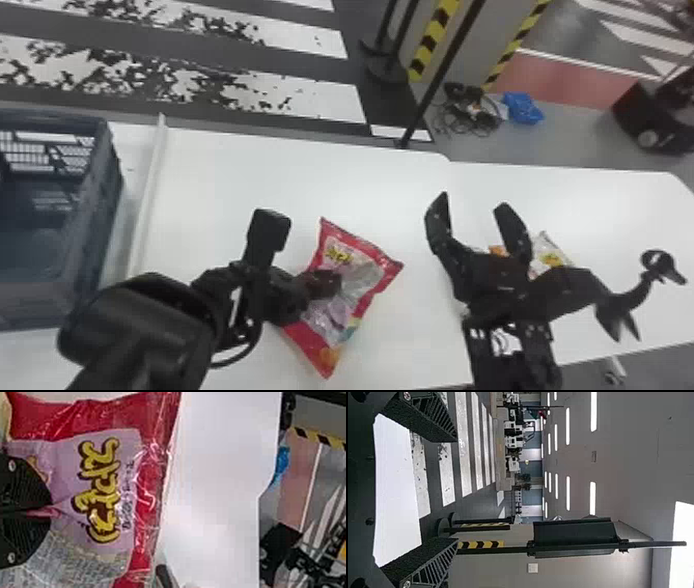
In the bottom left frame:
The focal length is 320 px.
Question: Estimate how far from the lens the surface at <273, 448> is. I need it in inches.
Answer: 24.2

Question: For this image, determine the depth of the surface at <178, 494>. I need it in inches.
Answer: 17.1

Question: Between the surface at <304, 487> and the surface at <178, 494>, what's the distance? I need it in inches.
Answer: 155.2

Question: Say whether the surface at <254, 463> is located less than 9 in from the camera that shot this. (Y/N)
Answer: N

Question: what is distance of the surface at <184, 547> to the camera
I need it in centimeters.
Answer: 52.4

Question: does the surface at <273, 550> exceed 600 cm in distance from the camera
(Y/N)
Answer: N

